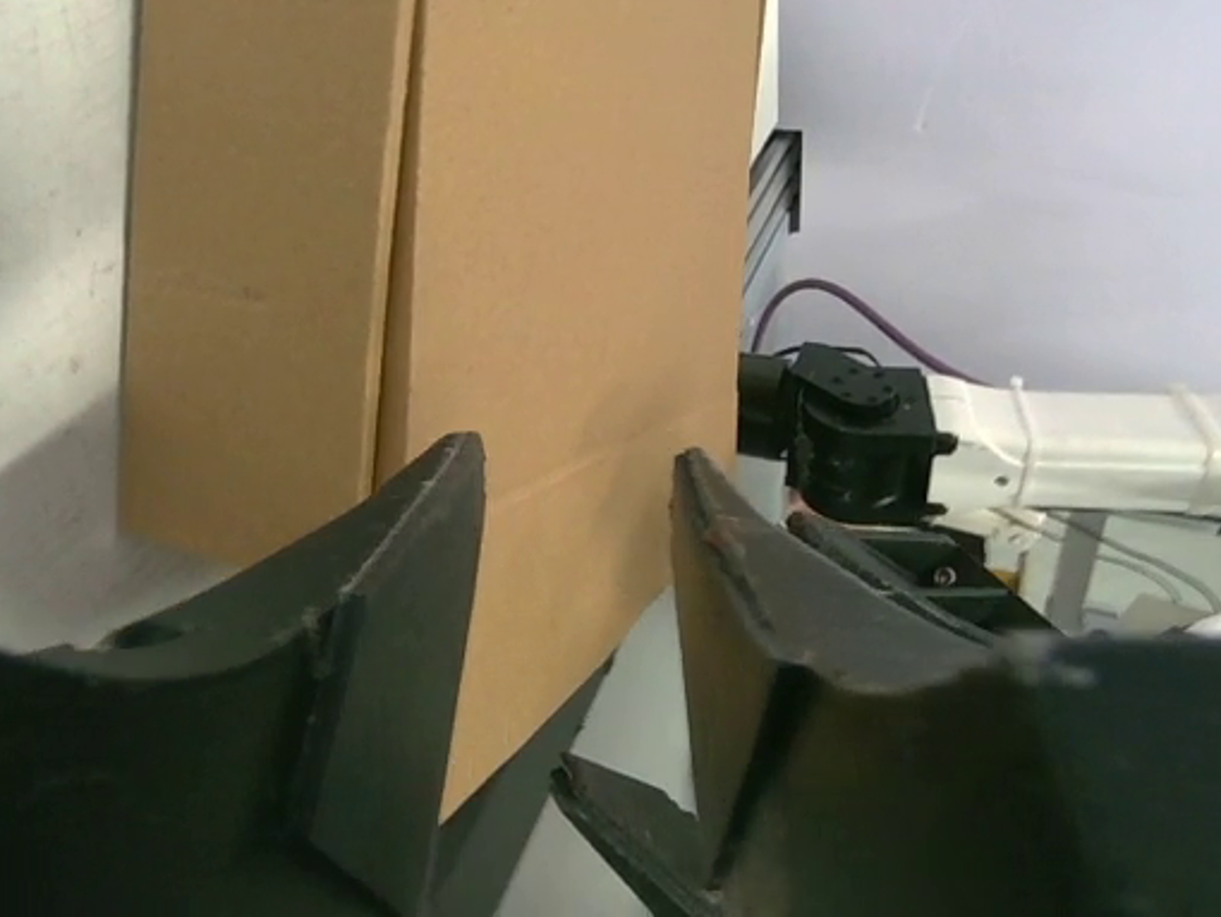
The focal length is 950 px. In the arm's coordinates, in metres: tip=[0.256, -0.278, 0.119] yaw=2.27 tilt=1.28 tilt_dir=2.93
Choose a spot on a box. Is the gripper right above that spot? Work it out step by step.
Box: pixel (475, 228)
Where the gripper would land: (173, 399)
Offset right in the image: about 0.039 m
Offset up in the image: about 0.030 m
Image right, in the arm's axes = (cos(yaw), sin(yaw)) = (cos(2.27), sin(2.27)) = (-0.644, 0.765)
Image up, in the arm's axes = (-sin(yaw), cos(yaw)) = (-0.765, -0.644)
Move = offset right * image right + offset up * image up = 0.039 * (-0.644, 0.765) + 0.030 * (-0.765, -0.644) = (-0.048, 0.011) m
New position = tip + move = (0.256, -0.278) + (-0.048, 0.011) = (0.208, -0.267) m
Length of the move = sqrt((-0.048)^2 + 0.011^2) = 0.049 m
Lined up (within 0.02 m)? 0.049 >= 0.02, so no
